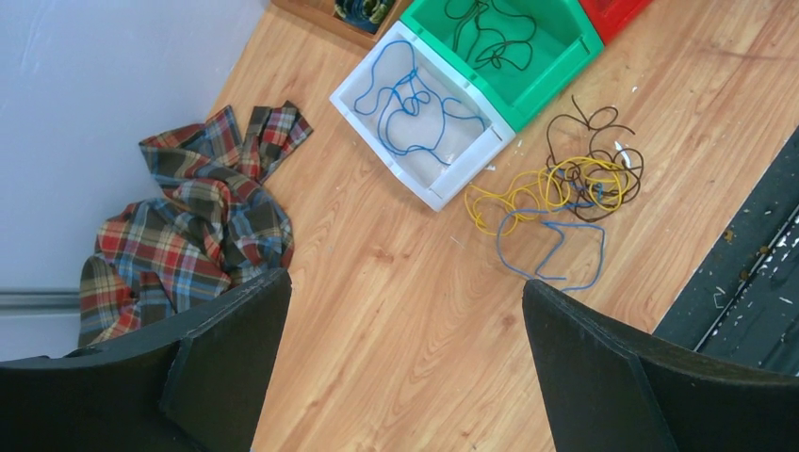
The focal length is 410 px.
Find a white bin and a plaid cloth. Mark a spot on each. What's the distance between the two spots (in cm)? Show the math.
White bin: at (470, 145), depth ≈ 43.6 cm
Plaid cloth: at (189, 242), depth ≈ 57.5 cm
Difference in the image plane ≈ 39.2 cm
Depth difference = 57.5 - 43.6 = 13.9 cm
Distance = √(difference in the image plane² + depth difference²) = √(39.2² + 13.9²) = 41.6 cm
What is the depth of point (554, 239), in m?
0.43
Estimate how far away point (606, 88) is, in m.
0.43
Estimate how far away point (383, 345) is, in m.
0.49
